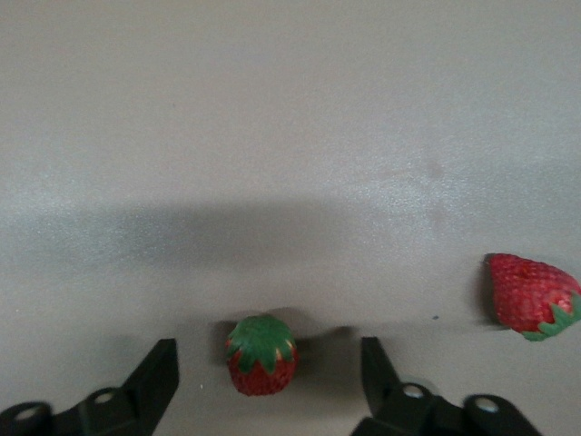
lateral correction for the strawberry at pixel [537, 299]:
right
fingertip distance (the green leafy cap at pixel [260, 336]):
1.8 cm
